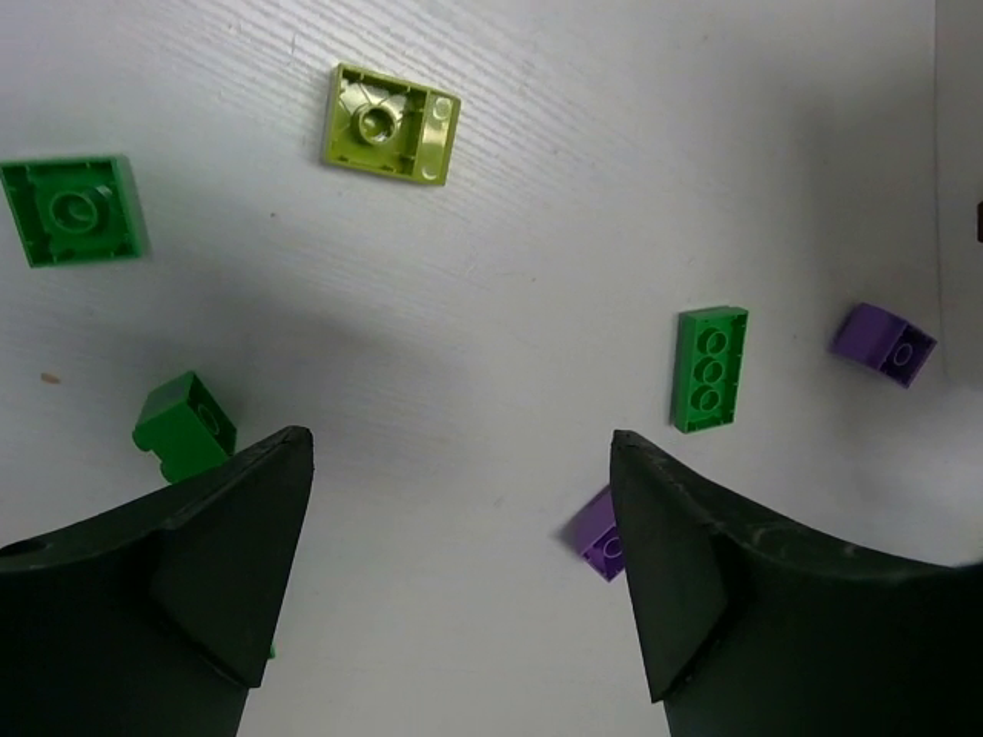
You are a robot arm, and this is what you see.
Question: Would the purple brick at x=876, y=338 survive a crop that discards the left half of the image?
Answer: Yes

Question: After img = np.fliplr(img), which side of the purple brick at x=876, y=338 is the green brick at x=711, y=333 on, right or left?
Answer: Right

Question: If the next step is grabbing the green brick at x=711, y=333, which way, left or right in the camera image, should the gripper head?
Answer: Right

